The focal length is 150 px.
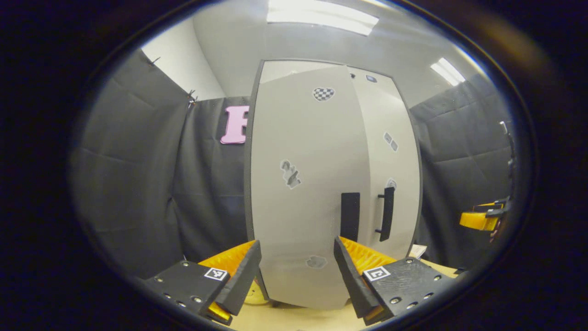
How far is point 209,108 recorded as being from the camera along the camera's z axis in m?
0.697
